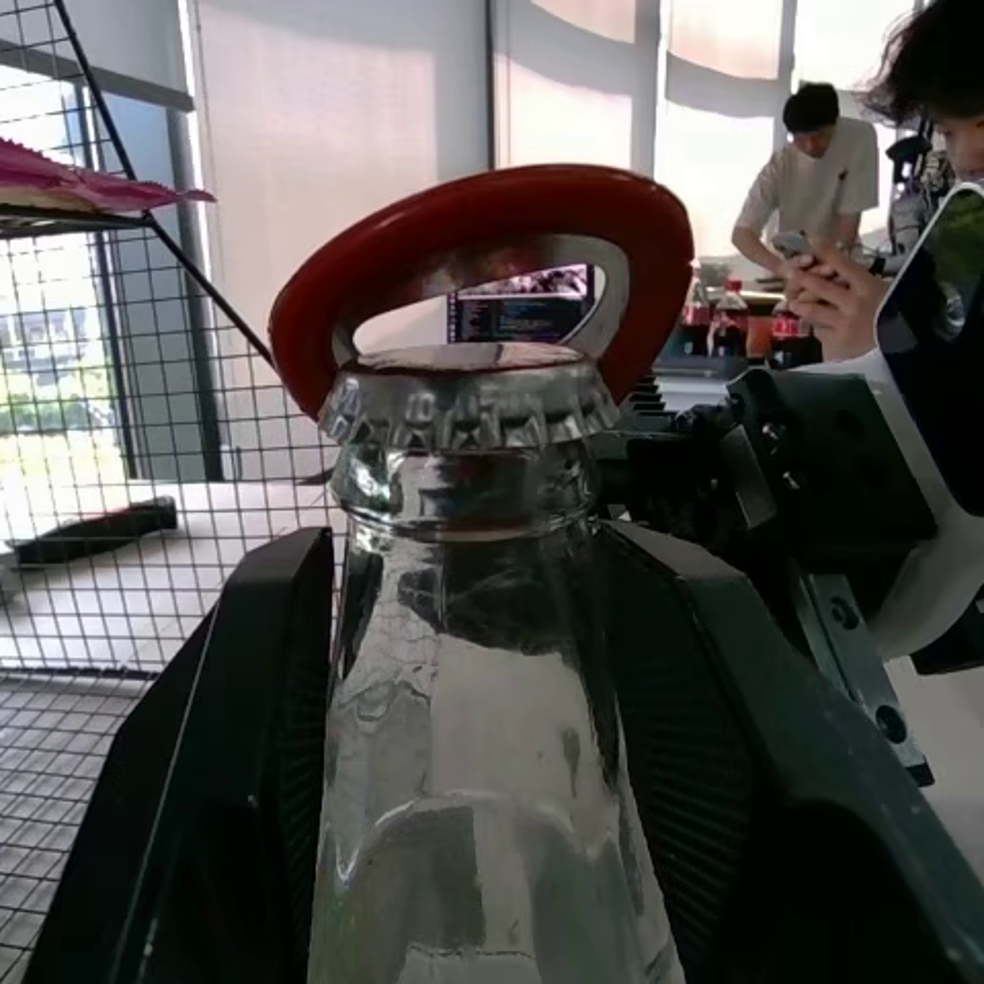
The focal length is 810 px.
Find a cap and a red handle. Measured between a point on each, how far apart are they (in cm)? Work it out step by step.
Cap: pixel (474, 394), depth ≈ 7.9 cm
Red handle: pixel (378, 265), depth ≈ 8.1 cm
Offset in the image plane ≈ 1.6 cm
Depth offset = 8.1 - 7.9 = 0.2 cm
Total distance = sqrt(offset in the image plane^2 + depth offset^2) = sqrt(1.6^2 + 0.2^2) = 1.6 cm
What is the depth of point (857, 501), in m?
0.158
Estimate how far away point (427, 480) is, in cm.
8.5
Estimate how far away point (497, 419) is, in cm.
8.0
